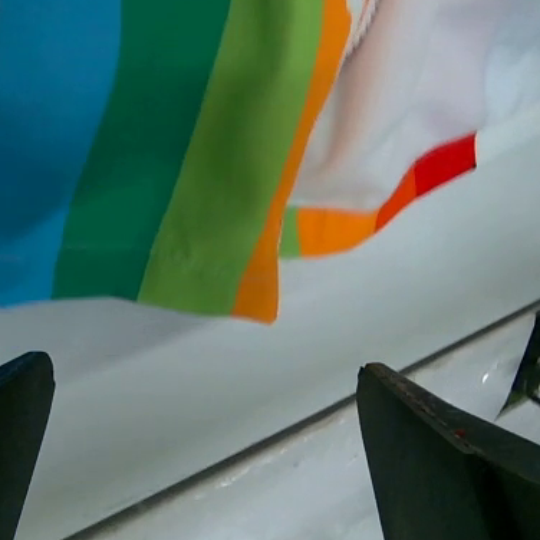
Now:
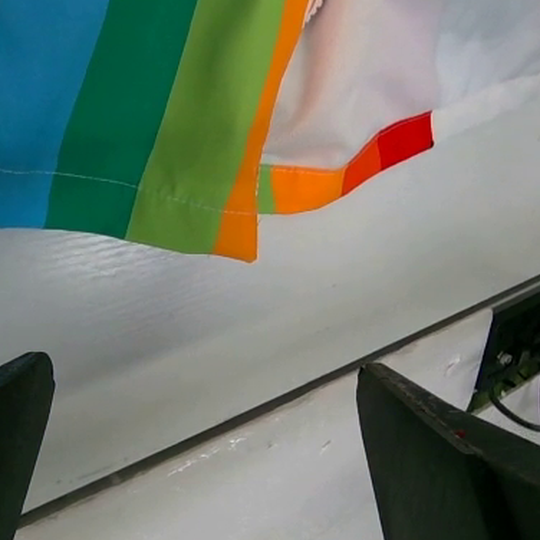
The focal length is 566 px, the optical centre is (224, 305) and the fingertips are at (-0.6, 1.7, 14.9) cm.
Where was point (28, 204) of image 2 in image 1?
[31, 280]
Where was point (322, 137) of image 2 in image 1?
[353, 182]
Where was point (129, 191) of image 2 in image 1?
[141, 255]
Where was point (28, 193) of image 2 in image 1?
[31, 270]
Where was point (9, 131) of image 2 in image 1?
[6, 220]
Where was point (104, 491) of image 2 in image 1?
[129, 521]
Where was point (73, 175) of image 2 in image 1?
[80, 248]
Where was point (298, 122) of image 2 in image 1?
[327, 165]
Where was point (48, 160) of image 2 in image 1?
[51, 238]
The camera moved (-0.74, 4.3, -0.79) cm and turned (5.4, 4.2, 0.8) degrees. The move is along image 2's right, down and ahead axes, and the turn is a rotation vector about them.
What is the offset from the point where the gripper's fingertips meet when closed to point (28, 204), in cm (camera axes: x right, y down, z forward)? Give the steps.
Same point in image 1: (31, 280)
Lens distortion: small
With the camera's turn undone = (31, 280) rotated by (-5.4, -4.2, -0.8) degrees = (-17, 337)
Shift in y = 337 - 204 = 133 px
Pixels from centre = 337 - 305 = 32 px
Depth = (focal length * move down - pixels from centre * move ahead) / shift = (566 * 4.3 - 32 * (-0.79)) / 133 = (2433.8 - (-25.28)) / 133 = 2459.08 / 133 = 18.5 cm
Right of the camera = (x - centre x) * depth / focal length = (28 - 224) * 18.5 / 566 = -6.4 cm
Down from the camera = (y - centre y) * depth / focal length = (204 - 305) * 18.5 / 566 = -3.3 cm
From the fingertips = (right, down, depth) - fingertips = (-6.4, -3.3, 18.5) - (-0.6, 1.7, 14.9) = (-5.8, -5.0, 3.6) cm
Would closing now pinch that exact spot? no
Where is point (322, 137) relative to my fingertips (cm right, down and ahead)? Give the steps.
Same point in image 1: (353, 182)
Lens distortion: small
With the camera's turn undone = (353, 182) rotated by (-5.4, -4.2, -0.8) degrees = (307, 237)
Shift in y = 237 - 137 = 100 px
Pixels from centre = 237 - 305 = -68 px
Depth = (focal length * move down - pixels from centre * move ahead) / shift = (566 * 4.3 - (-68) * (-0.79)) / 100 = (2433.8 - 53.72) / 100 = 2380.08 / 100 = 23.8 cm
Right of the camera = (x - centre x) * depth / focal length = (322 - 224) * 23.8 / 566 = 4.1 cm
Down from the camera = (y - centre y) * depth / focal length = (137 - 305) * 23.8 / 566 = -7.1 cm
From the fingertips = (right, down, depth) - fingertips = (4.1, -7.1, 23.8) - (-0.6, 1.7, 14.9) = (4.7, -8.8, 8.9) cm
Would closing now pinch that exact spot? no
